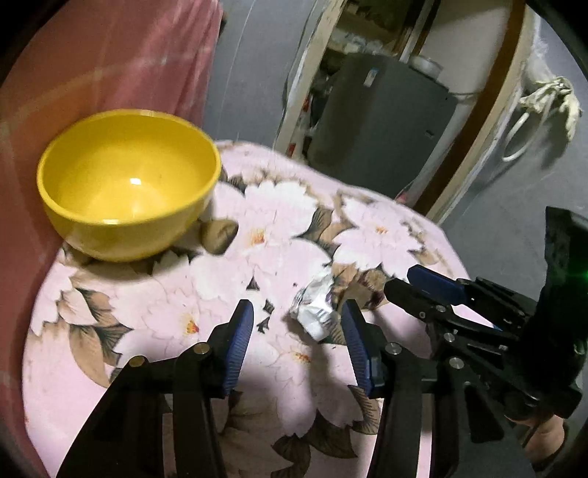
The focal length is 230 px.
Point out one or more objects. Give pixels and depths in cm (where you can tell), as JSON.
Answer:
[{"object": "crumpled foil wrapper", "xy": [315, 306]}, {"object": "yellow bowl", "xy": [129, 184], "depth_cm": 16.0}, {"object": "floral tablecloth", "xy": [279, 221], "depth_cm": 19.0}]

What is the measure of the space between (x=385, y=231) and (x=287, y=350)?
150 mm

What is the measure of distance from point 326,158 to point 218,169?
3.789 feet

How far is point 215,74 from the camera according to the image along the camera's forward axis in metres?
0.393

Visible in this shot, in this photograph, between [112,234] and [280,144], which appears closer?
[112,234]

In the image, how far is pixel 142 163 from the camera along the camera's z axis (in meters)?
0.164

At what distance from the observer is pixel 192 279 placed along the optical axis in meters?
0.140

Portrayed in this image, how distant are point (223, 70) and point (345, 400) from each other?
61.4 centimetres

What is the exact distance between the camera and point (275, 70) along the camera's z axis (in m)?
0.411

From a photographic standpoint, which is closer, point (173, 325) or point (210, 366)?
point (210, 366)

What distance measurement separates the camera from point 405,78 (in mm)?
689

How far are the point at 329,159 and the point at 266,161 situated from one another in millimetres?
1013

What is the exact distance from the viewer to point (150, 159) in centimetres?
16.6

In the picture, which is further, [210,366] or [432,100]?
[432,100]

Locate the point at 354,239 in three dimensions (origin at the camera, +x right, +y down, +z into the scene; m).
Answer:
(0.054, -0.007, 0.201)

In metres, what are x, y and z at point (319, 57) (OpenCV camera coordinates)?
(0.060, -0.460, 0.400)

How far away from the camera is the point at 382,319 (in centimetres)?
16.9

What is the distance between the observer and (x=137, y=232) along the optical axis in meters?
0.092
